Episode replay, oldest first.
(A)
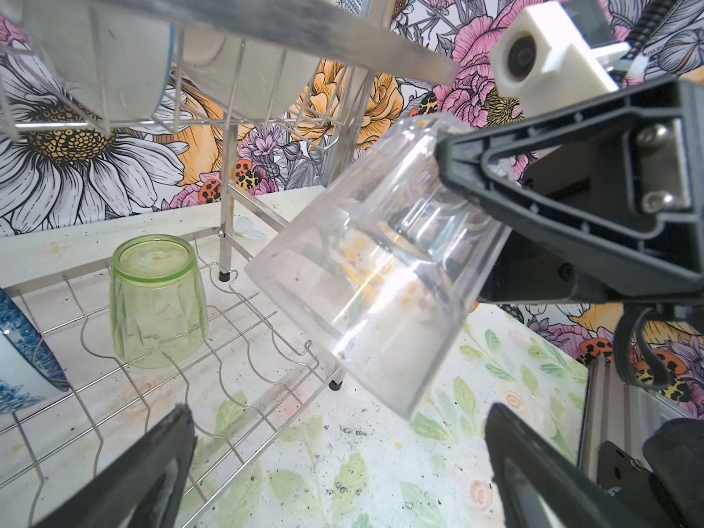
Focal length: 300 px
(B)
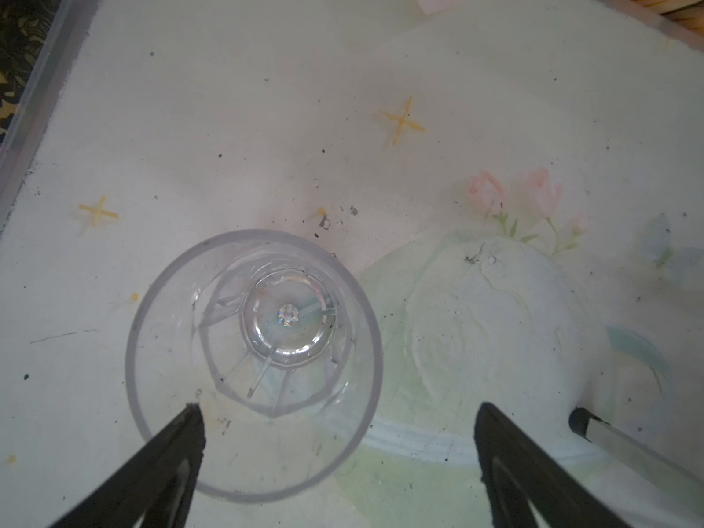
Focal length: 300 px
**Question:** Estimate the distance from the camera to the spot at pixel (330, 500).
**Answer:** Approximately 19.2cm.

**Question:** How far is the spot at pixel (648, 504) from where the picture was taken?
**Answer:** Somewhere near 20.8cm.

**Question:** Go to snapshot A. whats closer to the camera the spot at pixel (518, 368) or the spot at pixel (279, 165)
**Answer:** I'd say the spot at pixel (518, 368).

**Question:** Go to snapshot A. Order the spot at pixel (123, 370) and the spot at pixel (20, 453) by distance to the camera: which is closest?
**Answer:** That would be the spot at pixel (20, 453).

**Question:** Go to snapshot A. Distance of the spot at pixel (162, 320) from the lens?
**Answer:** That's 24.8cm.

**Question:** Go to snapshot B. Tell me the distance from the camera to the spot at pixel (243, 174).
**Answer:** Around 18.3cm.

